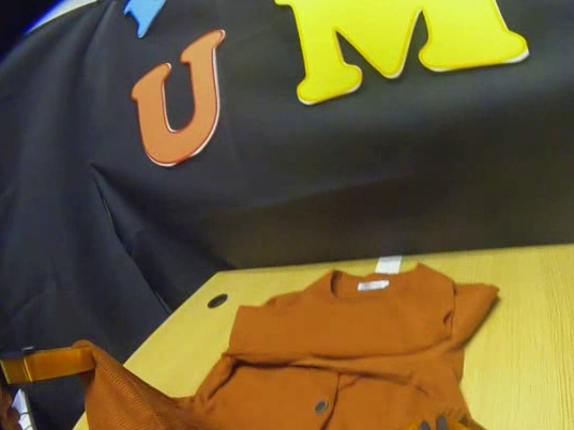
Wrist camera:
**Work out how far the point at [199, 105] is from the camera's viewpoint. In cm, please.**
Looks like 68.7 centimetres.

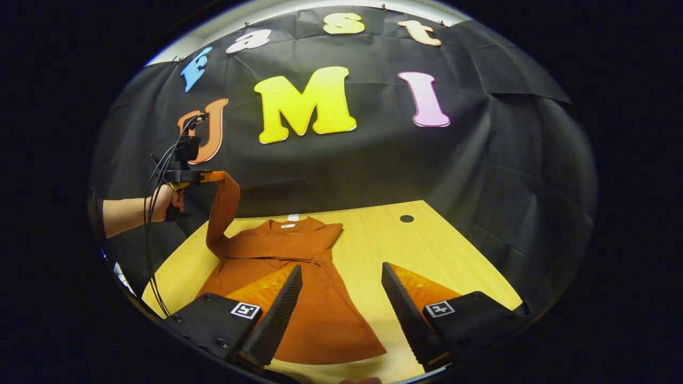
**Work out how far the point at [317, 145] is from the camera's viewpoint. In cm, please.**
Looks like 57.9 centimetres.

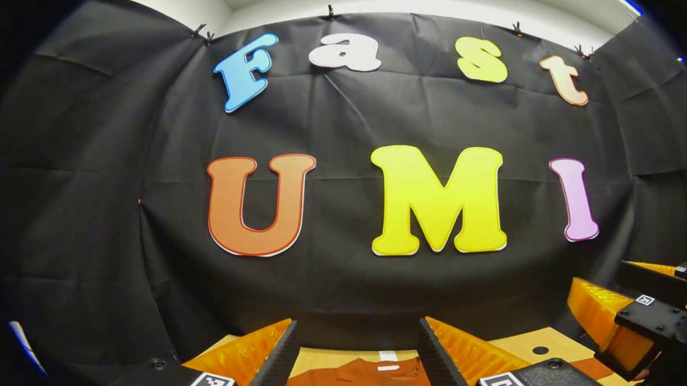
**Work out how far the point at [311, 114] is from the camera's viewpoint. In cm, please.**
Looks like 67.5 centimetres.

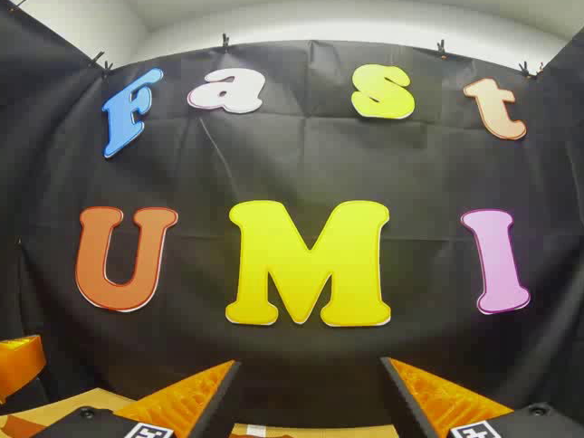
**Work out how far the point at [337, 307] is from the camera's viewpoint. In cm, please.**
Looks like 58.4 centimetres.

